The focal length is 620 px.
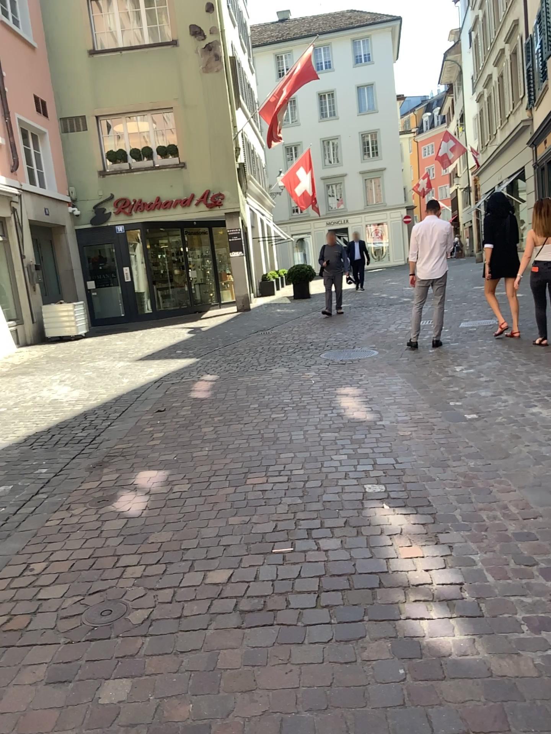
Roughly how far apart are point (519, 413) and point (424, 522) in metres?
2.03

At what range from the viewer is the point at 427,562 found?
2.49 meters

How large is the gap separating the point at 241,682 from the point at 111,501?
72.6 inches

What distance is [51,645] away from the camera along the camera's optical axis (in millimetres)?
2193

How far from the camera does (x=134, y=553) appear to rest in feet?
9.28

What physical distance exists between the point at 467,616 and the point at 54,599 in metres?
1.62

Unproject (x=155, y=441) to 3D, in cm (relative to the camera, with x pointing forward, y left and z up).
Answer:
(461, 91, -58)

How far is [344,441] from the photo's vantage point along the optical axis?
4180 millimetres

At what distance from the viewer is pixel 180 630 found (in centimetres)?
218

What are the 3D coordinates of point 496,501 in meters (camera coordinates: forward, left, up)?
(3.05, -1.09, -0.68)

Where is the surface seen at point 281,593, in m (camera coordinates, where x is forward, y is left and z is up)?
(2.35, -0.02, -0.87)

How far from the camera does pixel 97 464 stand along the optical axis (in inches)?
166

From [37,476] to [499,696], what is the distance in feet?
10.7

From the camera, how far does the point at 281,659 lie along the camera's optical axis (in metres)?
1.96

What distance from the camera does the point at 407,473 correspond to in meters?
3.51

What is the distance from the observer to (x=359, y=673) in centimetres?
187

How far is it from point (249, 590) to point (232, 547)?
1.32 feet
